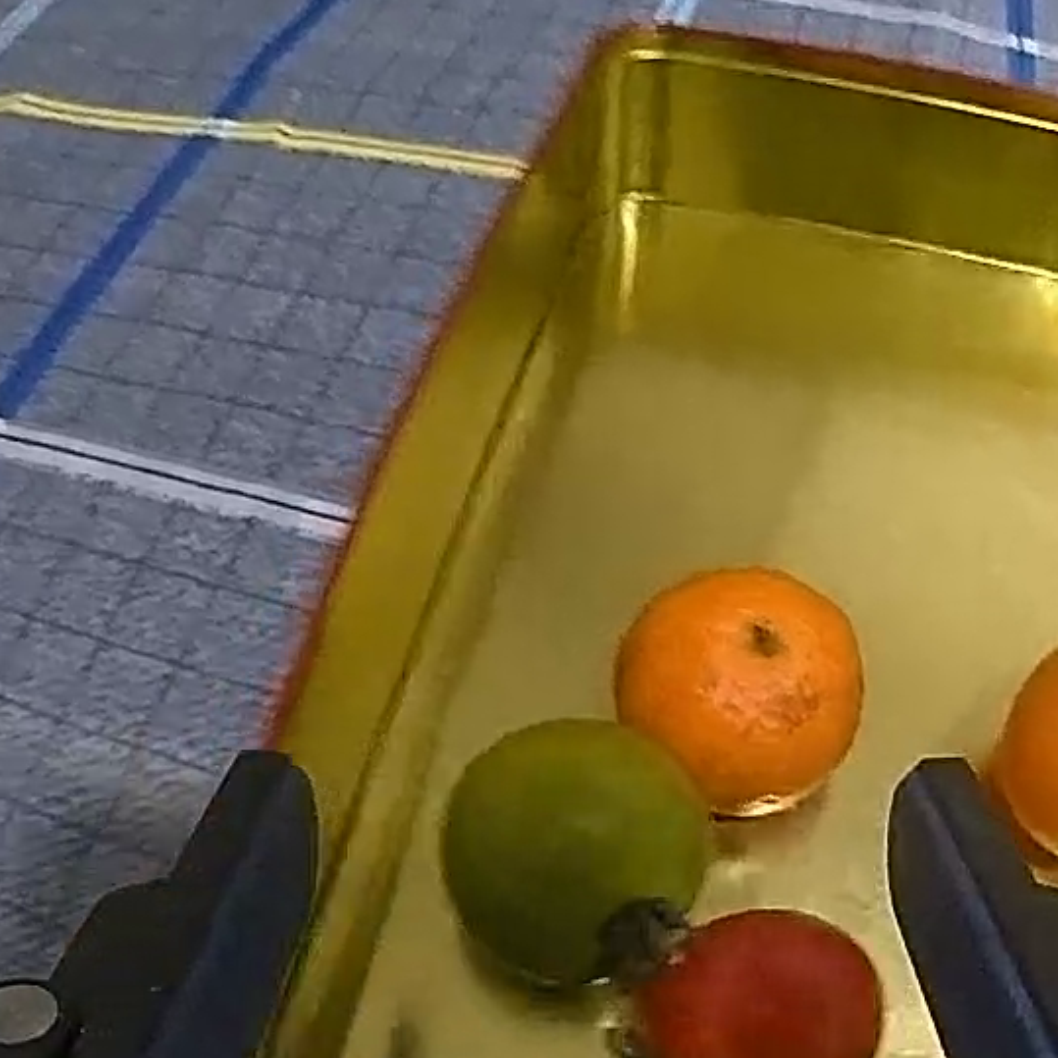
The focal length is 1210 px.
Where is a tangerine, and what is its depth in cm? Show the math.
Position in the image: (739, 670)
Edges: (659, 593), (832, 767)
Span in the image = √((832 - 659)² + (767 - 593)²) = 245 px
Physical span ≈ 3.6 cm
Depth = focal length × physical span / span in the image = 1210 × 3.6 / 245 = 17.8 cm
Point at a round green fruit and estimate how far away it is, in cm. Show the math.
Position in the image: (574, 819)
Edges: (461, 923), (675, 761)
Span in the image = √((675 - 461)² + (923 - 761)²) = 268 px
Physical span ≈ 3.6 cm
Depth = focal length × physical span / span in the image = 1210 × 3.6 / 268 = 16.3 cm
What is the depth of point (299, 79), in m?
0.31
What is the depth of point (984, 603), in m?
0.21
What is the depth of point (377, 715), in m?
0.18
